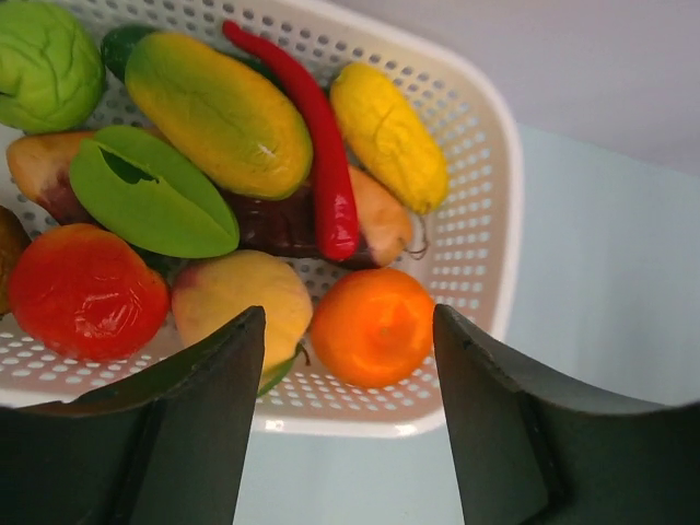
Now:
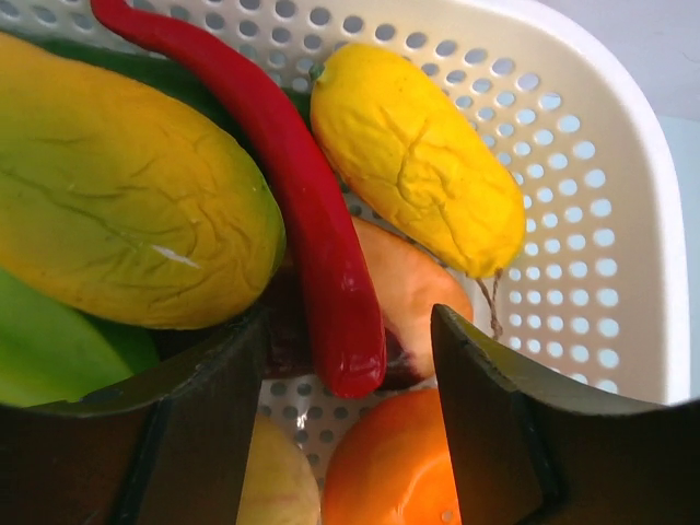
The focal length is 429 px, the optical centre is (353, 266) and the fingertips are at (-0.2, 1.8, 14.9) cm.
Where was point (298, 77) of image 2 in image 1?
[322, 78]
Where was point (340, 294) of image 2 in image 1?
[336, 194]
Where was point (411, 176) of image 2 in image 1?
[380, 137]
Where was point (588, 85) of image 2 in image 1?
[480, 101]
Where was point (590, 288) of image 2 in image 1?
[477, 216]
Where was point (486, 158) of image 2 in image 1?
[423, 134]
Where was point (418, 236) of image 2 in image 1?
[383, 178]
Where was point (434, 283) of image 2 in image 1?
[390, 207]
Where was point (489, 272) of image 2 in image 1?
[423, 206]
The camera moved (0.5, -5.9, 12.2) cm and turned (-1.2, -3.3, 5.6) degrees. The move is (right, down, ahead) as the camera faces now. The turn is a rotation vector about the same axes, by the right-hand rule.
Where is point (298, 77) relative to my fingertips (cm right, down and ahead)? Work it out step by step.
Same point in image 1: (322, 78)
Lens distortion: small
Without the rotation = (322, 78) rotated by (1.2, 3.3, -5.6) degrees = (328, 71)
Shift in x = 328 − 298 = 30 px
Pixels from centre = 328 − 353 = -25 px
Depth = (focal length × move right − pixels from centre × move ahead) ÷ shift = (429 × 0.5 − (-25) × 12.2) ÷ 30 = (214.5 − (-305)) ÷ 30 = 519.5 ÷ 30 = 17.3 cm
Right of the camera = (x − centre x) × depth ÷ focal length = (298 − 353) × 17.3 ÷ 429 = -2.2 cm
Down from the camera = (y − centre y) × depth ÷ focal length = (77 − 266) × 17.3 ÷ 429 = -7.6 cm
From the fingertips = (right, down, depth) − fingertips = (-2.2, -7.6, 17.3) − (-0.2, 1.8, 14.9) = (-2.0, -9.4, 2.4) cm
Would the fingertips close on that exact spot? no
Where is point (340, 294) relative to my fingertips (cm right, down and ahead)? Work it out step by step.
Same point in image 1: (336, 194)
Lens distortion: small
Without the rotation = (336, 194) rotated by (1.2, 3.3, -5.6) degrees = (353, 186)
Shift in y = 186 − 294 = -108 px
Pixels from centre = 186 − 266 = -80 px
Depth = (focal length × move down − pixels from centre × move ahead) ÷ shift = (429 × (-5.9) − (-80) × 12.2) ÷ (-108) = (-2531.1 − (-976)) ÷ (-108) = -1555.1 ÷ (-108) = 14.4 cm
Right of the camera = (x − centre x) × depth ÷ focal length = (340 − 353) × 14.4 ÷ 429 = -0.4 cm
Down from the camera = (y − centre y) × depth ÷ focal length = (294 − 266) × 14.4 ÷ 429 = 0.9 cm
From the fingertips = (right, down, depth) − fingertips = (-0.4, 0.9, 14.4) − (-0.2, 1.8, 14.9) = (-0.2, -0.9, -0.5) cm
Would the fingertips close on that exact spot? yes
